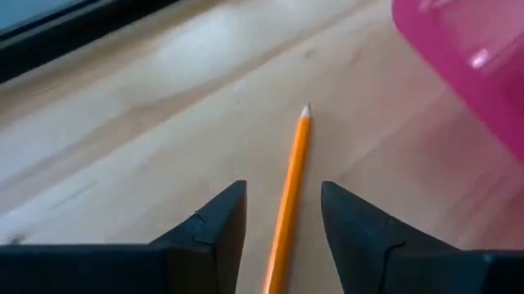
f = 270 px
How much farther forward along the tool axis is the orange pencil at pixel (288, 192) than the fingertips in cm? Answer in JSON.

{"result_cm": 2.4}

